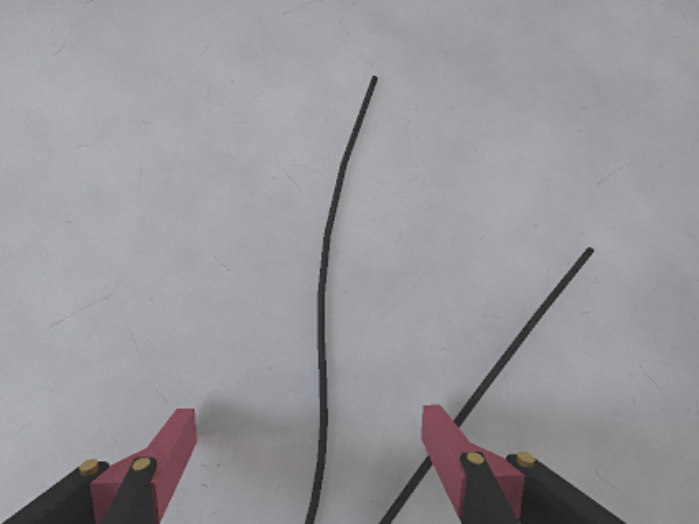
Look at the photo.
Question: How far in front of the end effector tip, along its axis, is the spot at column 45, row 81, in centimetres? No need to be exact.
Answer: 6 centimetres more.

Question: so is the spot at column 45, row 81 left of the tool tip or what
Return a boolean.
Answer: true

